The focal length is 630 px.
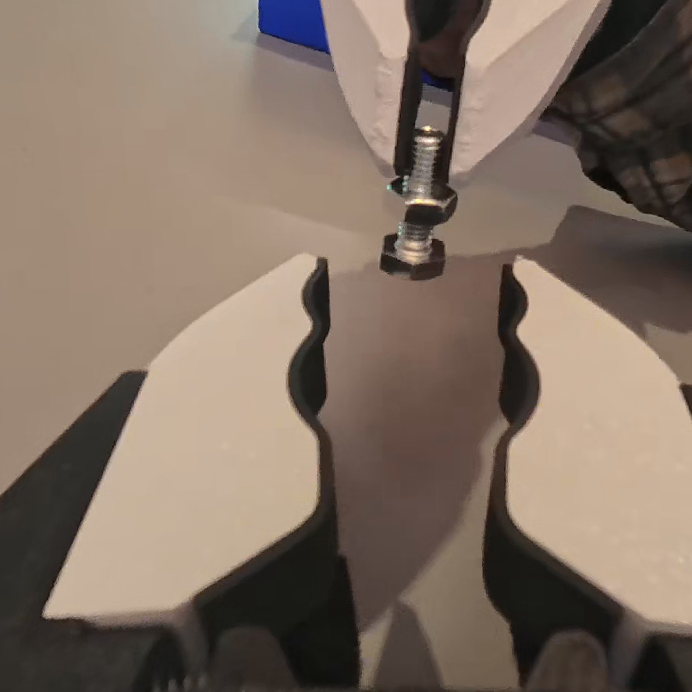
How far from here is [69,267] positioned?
0.27 m

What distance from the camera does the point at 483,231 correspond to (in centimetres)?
34.7

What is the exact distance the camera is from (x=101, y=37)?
0.41 m

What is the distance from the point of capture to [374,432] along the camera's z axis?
0.798 ft

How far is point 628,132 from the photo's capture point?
266 millimetres

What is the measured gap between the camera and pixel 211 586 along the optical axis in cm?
6.8

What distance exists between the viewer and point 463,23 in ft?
0.59

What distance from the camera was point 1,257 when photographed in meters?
0.27
